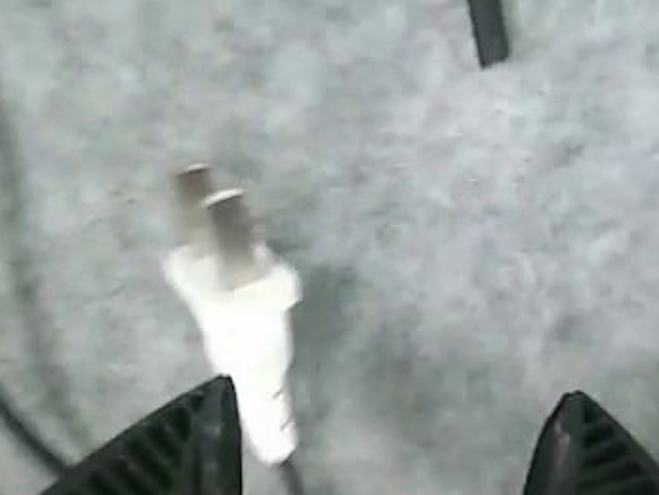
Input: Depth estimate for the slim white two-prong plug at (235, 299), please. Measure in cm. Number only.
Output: 12.4
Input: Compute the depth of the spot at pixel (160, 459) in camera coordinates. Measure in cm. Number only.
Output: 10.6
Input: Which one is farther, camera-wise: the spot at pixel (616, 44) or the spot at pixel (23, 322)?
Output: spot at pixel (23, 322)
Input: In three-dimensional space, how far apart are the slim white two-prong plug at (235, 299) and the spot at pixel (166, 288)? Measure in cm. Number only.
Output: 2.8
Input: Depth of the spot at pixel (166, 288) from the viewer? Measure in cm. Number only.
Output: 14.8
